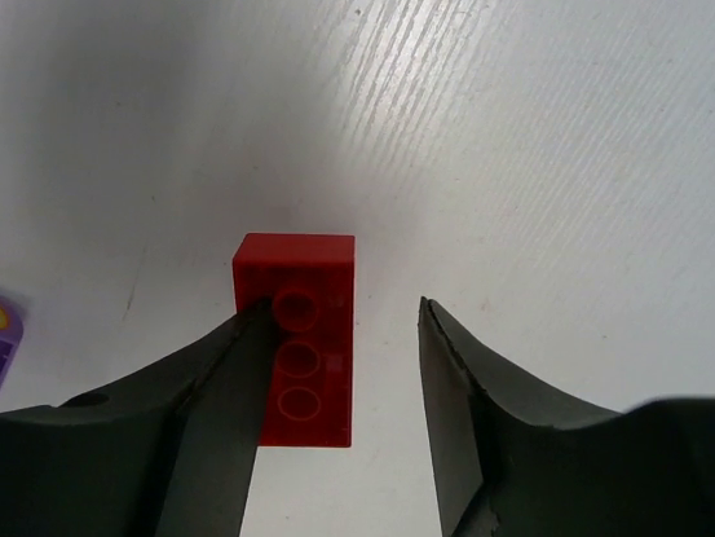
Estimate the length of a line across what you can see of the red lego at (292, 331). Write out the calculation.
Actual size ≈ 6.5 cm
Opposite edges: (290, 446), (294, 235)
Size in pixels = sqrt((294 - 290)^2 + (446 - 235)^2) = 211 px
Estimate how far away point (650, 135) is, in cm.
20.5
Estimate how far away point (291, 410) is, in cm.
15.0
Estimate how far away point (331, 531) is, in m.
0.28
